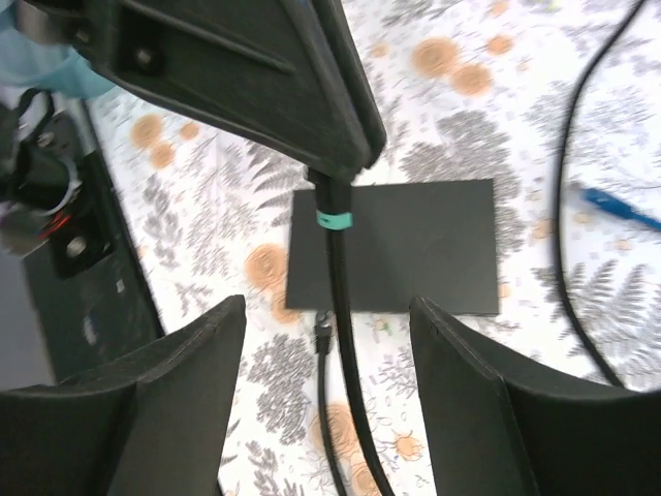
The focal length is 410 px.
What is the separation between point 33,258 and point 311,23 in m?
0.465

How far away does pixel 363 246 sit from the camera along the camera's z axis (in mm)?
312

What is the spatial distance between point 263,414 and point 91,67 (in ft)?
0.926

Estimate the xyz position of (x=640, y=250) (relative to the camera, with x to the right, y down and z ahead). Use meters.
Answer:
(0.218, -0.001, 0.282)

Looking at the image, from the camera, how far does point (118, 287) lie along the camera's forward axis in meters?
0.399

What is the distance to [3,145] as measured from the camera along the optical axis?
34.4cm

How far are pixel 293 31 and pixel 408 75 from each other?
0.926 feet

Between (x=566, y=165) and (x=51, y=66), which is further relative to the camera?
(x=51, y=66)

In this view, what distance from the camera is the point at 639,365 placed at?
0.876 ft

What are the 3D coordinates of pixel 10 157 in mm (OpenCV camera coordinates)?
(-282, -84, 354)

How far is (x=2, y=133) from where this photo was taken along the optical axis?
343mm

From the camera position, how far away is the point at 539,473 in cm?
6.2

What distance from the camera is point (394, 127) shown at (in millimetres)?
355

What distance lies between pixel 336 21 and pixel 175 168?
0.332m

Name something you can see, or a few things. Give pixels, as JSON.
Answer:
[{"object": "teal band", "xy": [334, 219]}]

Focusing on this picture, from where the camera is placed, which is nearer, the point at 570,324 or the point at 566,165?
the point at 570,324

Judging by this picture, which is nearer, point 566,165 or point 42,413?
point 42,413

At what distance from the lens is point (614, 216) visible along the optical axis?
290 mm
